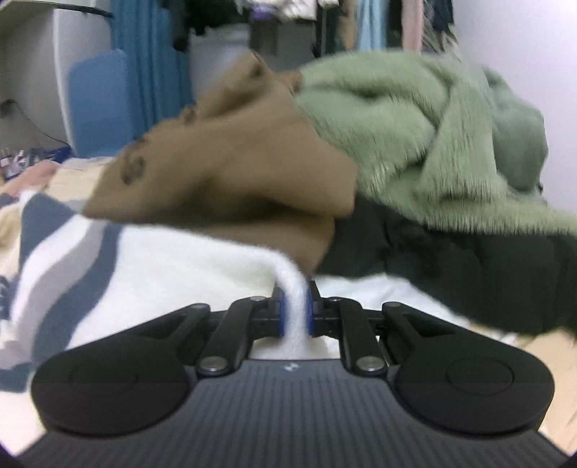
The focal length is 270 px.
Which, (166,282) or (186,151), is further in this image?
(186,151)

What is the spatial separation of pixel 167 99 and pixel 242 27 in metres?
0.798

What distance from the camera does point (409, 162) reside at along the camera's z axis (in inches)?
11.59

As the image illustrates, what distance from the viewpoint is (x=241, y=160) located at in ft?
0.779

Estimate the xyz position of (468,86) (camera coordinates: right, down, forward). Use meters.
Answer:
(0.276, -0.214, 0.307)

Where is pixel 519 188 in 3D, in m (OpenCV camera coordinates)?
(0.359, -0.054, 0.304)

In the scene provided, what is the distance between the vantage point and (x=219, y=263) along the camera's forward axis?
0.179 meters

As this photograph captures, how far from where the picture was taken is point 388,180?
0.288 meters

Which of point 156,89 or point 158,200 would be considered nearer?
point 158,200

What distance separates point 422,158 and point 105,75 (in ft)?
4.581

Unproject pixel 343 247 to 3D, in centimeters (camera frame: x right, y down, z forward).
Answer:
(5.4, 2.6, 27.5)

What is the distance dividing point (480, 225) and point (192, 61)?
2.197 meters

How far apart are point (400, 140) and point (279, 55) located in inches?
67.67

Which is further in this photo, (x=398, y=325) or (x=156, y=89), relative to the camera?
(x=156, y=89)

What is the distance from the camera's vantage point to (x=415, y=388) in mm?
44

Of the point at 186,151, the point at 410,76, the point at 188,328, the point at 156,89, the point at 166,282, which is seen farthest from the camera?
the point at 156,89

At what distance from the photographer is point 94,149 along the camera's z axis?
1067mm

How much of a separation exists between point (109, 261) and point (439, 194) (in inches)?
13.62

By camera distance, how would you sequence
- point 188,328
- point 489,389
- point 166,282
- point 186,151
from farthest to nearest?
point 186,151, point 166,282, point 188,328, point 489,389

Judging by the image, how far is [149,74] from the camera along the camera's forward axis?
1.529m

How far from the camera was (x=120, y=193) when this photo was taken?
0.878ft

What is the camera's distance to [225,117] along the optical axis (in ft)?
0.867

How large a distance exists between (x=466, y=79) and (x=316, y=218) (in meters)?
0.357
